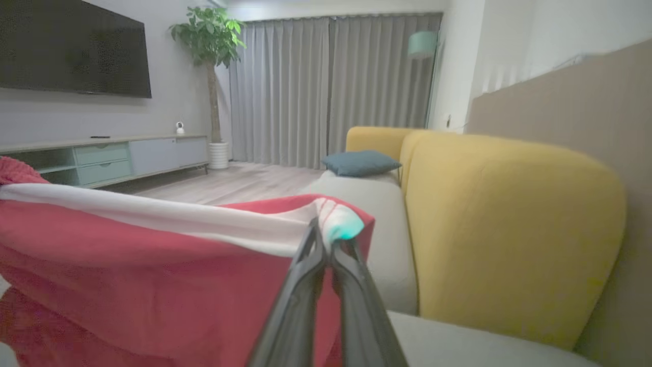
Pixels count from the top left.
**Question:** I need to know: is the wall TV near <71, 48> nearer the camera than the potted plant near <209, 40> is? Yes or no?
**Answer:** Yes.

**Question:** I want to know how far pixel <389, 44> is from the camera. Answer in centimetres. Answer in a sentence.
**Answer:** Pixel <389, 44> lies at roughly 329.7 cm from the camera.

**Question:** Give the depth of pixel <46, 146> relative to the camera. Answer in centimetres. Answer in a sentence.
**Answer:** Pixel <46, 146> is at a depth of 161.2 cm.

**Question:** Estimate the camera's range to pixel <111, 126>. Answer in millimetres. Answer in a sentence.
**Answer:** Seen from the camera, pixel <111, 126> lies at a depth of 2322 mm.

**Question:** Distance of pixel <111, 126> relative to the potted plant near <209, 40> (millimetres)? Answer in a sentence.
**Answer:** The actual distance between the potted plant near <209, 40> and pixel <111, 126> is close to 1591 mm.

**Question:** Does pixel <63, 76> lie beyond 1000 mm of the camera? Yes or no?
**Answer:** Yes.

